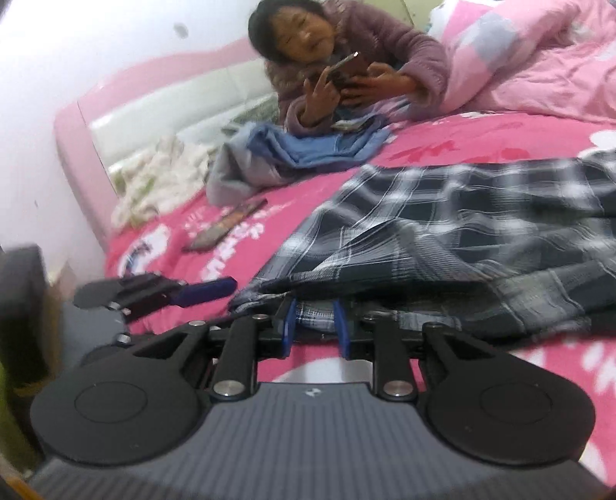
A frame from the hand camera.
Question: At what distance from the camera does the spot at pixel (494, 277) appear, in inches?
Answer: ~5.1in.

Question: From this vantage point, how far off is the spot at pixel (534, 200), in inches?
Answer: ~7.3in.

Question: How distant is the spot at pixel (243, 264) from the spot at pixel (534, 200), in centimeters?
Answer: ~29.7cm.

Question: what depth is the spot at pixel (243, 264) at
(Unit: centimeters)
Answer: ~31.6cm.

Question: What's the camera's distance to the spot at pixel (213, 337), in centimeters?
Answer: ~8.3cm.

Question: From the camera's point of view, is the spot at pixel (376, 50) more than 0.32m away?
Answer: Yes.

